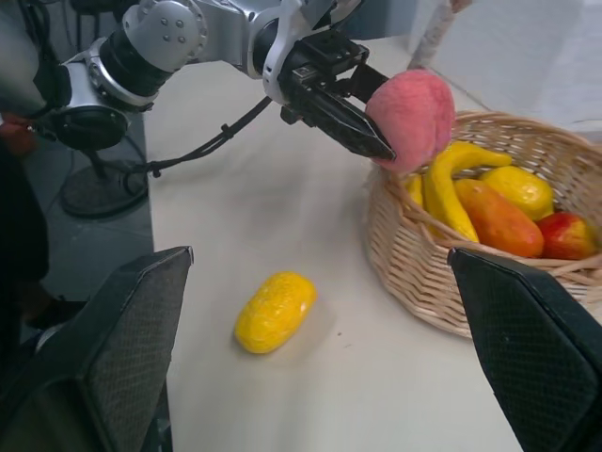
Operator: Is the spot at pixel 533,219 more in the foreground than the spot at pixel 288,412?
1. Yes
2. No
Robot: 2
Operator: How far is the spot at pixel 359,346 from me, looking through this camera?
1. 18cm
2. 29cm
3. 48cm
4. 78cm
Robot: 2
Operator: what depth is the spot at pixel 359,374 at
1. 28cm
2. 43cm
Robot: 1
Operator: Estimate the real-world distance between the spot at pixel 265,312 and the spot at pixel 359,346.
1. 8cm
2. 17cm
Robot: 1
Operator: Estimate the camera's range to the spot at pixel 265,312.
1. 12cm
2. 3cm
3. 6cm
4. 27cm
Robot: 4
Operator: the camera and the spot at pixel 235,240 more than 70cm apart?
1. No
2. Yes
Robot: 1
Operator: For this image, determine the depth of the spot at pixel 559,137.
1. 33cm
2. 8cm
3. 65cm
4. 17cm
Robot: 1
